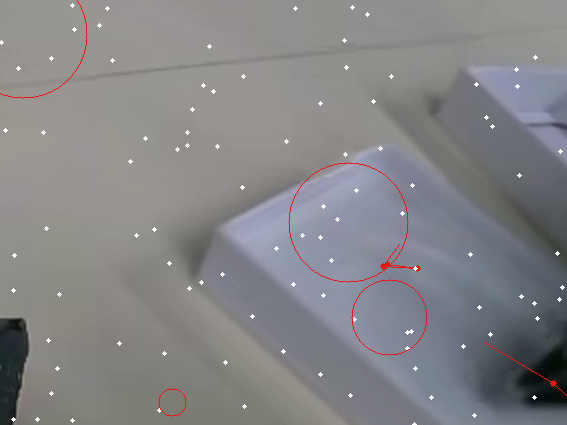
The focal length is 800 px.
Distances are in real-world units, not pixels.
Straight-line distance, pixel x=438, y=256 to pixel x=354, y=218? around 3.1 cm
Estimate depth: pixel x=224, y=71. around 31.5 cm
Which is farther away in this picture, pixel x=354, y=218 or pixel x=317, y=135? pixel x=317, y=135
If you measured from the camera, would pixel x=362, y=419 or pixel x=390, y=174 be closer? pixel x=362, y=419
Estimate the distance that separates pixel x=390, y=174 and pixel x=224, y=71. around 7.6 cm
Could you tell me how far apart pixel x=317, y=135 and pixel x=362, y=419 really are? around 13.4 cm
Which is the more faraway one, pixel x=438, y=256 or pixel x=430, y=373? pixel x=438, y=256
